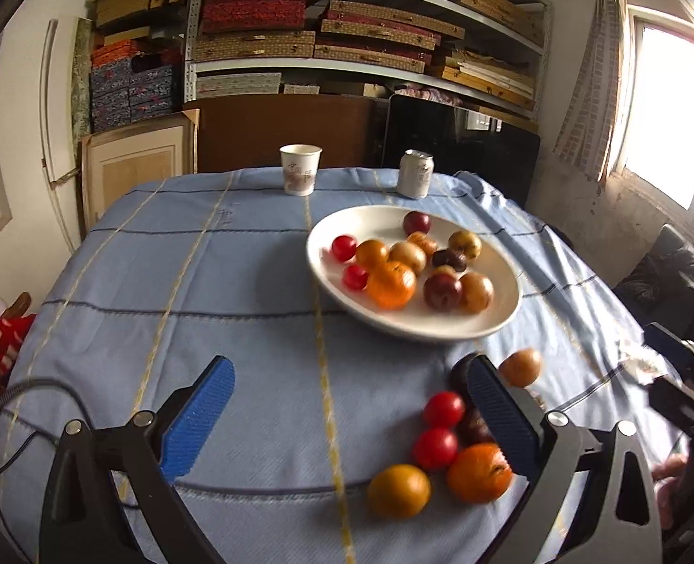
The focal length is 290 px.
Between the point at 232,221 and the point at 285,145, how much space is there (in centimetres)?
93.2

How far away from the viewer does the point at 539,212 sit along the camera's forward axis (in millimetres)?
1434

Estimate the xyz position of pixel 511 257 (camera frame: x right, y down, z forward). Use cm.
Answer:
(27.3, -4.0, 41.9)

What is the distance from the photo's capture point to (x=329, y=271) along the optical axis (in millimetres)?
309

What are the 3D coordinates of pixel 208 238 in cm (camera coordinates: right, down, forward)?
(-19.1, -5.9, 36.0)

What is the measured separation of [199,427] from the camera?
77 millimetres

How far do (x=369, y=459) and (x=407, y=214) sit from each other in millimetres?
320

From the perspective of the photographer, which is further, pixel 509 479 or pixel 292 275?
pixel 292 275

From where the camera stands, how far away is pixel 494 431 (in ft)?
0.266

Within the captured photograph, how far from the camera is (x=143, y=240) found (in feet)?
1.106

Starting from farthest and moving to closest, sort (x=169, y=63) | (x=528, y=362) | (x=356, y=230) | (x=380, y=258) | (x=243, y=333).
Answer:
(x=169, y=63) > (x=356, y=230) > (x=380, y=258) > (x=243, y=333) > (x=528, y=362)

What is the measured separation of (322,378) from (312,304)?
8.7 centimetres

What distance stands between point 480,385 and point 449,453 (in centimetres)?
9.6

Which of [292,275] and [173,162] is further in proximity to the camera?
[173,162]

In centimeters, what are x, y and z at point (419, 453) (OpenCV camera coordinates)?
(4.8, 11.3, 16.1)

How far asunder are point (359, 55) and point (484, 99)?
2.343 ft

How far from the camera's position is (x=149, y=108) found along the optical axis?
942mm

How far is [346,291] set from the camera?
28.9cm

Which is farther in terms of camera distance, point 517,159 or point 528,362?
point 517,159

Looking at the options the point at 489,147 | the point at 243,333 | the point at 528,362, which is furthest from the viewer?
the point at 489,147

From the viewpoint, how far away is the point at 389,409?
0.206m

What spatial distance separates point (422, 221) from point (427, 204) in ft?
0.582

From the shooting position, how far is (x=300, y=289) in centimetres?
30.3
